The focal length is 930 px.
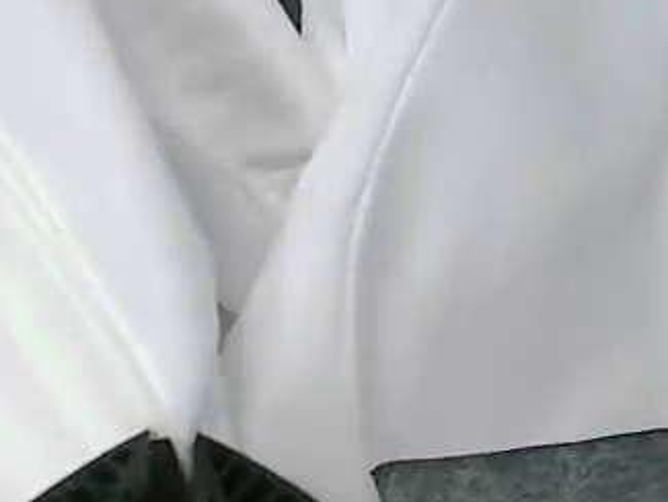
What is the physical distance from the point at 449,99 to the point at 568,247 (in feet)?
0.126

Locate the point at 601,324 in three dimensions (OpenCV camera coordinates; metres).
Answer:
(0.051, 0.014, 0.187)

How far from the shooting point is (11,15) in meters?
0.154

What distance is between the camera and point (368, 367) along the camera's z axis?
175 millimetres

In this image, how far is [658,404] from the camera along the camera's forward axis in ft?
0.630

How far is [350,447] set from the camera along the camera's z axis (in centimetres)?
17.2

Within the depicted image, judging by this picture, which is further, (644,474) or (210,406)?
(644,474)

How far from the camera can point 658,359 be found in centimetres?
19.1

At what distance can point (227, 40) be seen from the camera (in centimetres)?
16.7

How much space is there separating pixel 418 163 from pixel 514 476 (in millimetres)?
67

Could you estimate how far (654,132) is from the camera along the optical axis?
18.6 cm

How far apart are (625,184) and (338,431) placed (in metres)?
0.073

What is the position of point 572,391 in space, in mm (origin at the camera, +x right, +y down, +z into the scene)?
(47, 28, 189)

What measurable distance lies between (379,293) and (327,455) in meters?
0.031

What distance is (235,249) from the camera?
0.169 meters

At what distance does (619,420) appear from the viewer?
7.52 inches

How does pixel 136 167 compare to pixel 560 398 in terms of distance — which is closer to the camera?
pixel 136 167

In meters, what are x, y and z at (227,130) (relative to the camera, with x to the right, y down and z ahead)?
(-0.019, -0.022, 0.169)

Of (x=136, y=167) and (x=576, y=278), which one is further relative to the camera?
(x=576, y=278)

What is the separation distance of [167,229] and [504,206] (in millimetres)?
64

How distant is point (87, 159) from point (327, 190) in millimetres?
42
